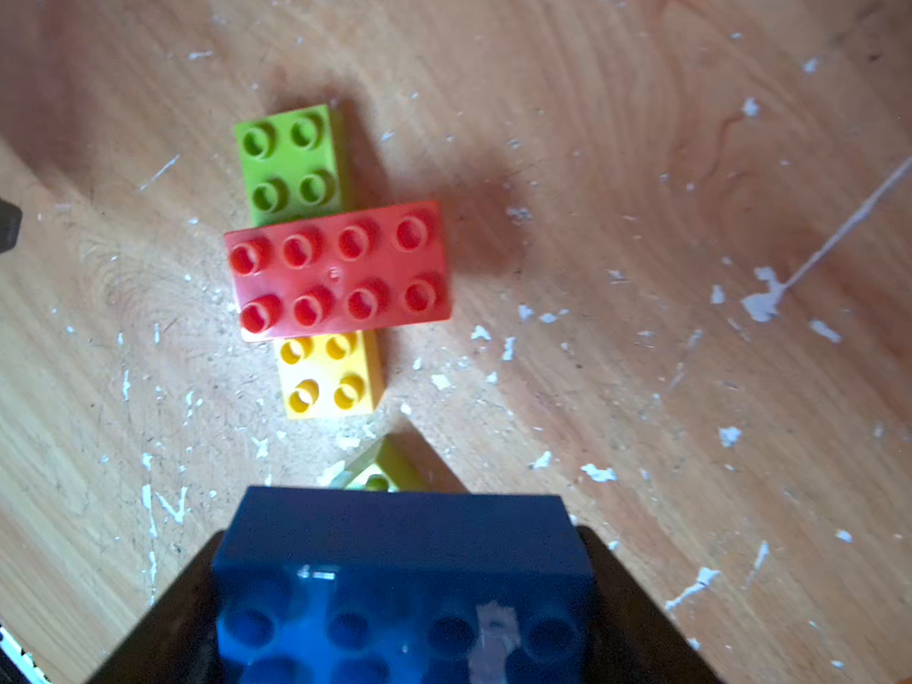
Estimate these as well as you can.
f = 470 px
Input: how far left right up down to get on the red lego brick seen at (340, 274)
Output: left 1.9 centimetres, then up 3.1 centimetres
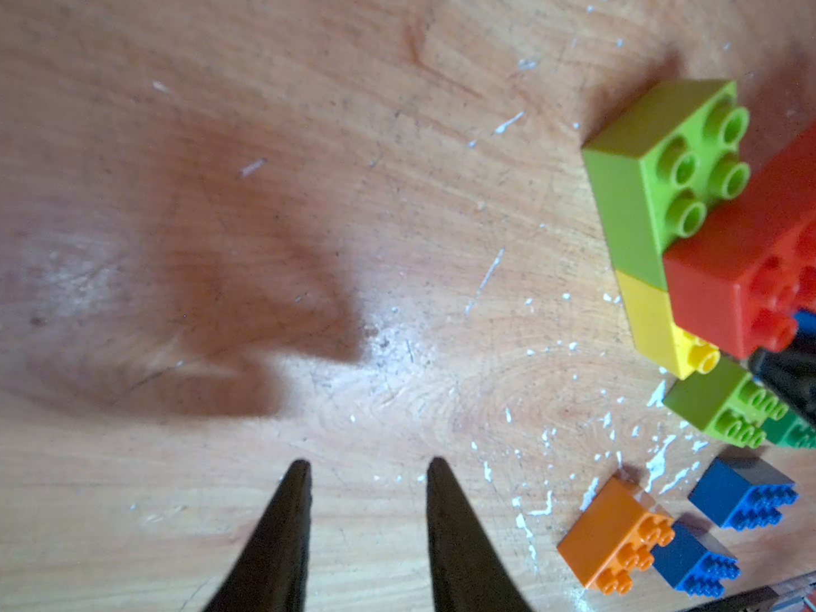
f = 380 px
Input: how far left right up down to get on the yellow brick seen at (676, 350)
Output: right 11.1 centimetres, then up 0.3 centimetres
